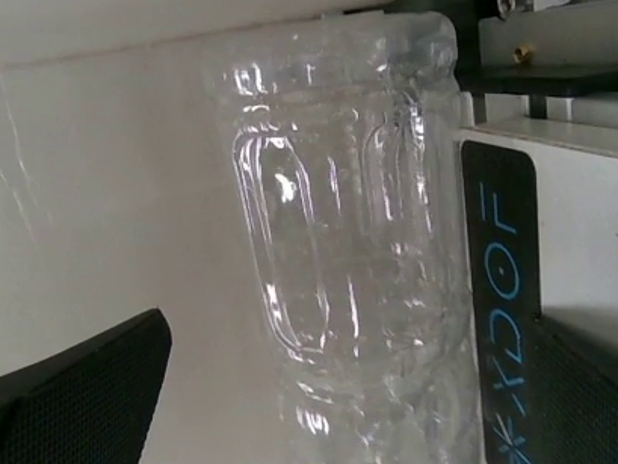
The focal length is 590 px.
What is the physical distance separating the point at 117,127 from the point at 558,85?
4.86 inches

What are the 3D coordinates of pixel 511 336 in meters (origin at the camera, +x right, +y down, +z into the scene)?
(0.055, 0.028, 0.155)

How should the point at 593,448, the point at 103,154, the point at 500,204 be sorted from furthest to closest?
the point at 103,154, the point at 500,204, the point at 593,448

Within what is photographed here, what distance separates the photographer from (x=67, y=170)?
0.589 ft

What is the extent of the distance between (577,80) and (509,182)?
2.8cm

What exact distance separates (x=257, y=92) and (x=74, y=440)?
10.3 centimetres

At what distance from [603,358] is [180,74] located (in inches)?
5.58

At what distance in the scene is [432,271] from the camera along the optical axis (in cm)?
17.7

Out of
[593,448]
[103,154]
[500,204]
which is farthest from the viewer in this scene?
[103,154]

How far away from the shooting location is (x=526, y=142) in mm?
128

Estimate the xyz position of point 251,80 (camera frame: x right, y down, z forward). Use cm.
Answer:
(-1.6, -4.3, 17.1)

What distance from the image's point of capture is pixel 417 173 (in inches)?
6.68

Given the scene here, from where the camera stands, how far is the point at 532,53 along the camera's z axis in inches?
7.43

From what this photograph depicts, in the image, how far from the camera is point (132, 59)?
0.587ft

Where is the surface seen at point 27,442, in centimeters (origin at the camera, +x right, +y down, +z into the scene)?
(-4.2, 3.2, 9.2)

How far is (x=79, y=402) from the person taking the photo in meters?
0.11

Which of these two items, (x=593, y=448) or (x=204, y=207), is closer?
(x=593, y=448)

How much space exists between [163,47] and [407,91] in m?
0.07

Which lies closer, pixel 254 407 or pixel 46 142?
pixel 46 142

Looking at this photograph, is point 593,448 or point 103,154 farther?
point 103,154

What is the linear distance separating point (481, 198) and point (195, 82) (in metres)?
0.09

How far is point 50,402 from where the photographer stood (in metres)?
0.10

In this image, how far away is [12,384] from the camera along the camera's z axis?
3.88 inches
